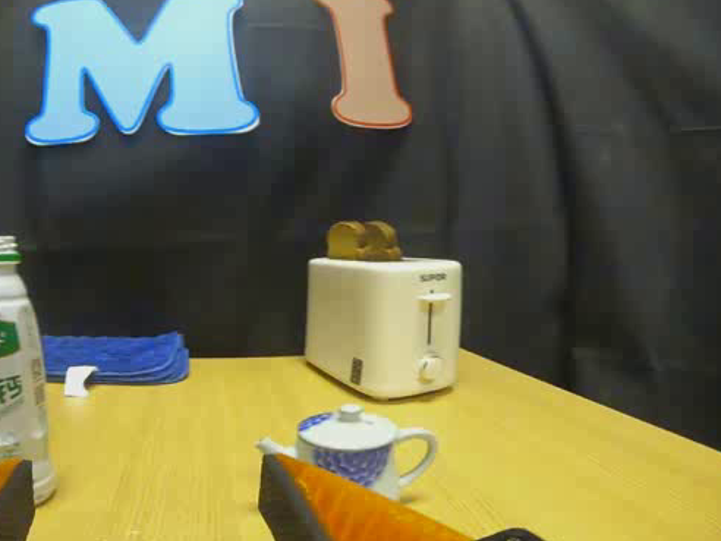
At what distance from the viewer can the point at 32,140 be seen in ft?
1.837

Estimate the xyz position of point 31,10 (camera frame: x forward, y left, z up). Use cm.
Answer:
(54.3, 49.5, 52.7)

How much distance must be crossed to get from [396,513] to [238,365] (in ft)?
1.837

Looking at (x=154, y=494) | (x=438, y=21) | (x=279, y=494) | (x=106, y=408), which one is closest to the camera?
(x=279, y=494)

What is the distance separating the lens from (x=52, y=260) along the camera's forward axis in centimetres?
57.8

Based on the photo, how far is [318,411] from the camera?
47.9 centimetres

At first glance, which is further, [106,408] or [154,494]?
[106,408]

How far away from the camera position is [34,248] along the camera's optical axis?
1.862ft

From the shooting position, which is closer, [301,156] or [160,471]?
[160,471]

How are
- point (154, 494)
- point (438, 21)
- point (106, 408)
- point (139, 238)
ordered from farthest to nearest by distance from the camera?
point (438, 21), point (139, 238), point (106, 408), point (154, 494)

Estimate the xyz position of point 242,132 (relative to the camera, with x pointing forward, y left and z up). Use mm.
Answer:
(682, 169, 241)

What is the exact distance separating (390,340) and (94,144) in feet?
1.732

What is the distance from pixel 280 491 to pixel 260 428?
12.71 inches

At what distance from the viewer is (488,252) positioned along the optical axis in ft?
2.522

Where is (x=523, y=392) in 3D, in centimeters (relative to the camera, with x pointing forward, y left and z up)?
(54.4, -21.7, -15.8)

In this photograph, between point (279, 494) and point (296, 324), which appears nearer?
point (279, 494)

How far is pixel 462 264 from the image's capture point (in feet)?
2.600

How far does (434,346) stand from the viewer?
525 millimetres

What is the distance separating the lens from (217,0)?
66.7 centimetres

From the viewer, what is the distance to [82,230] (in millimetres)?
595

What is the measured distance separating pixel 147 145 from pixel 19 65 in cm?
28.3

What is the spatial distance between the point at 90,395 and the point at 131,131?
1.465ft

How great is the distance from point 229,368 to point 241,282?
0.148 m
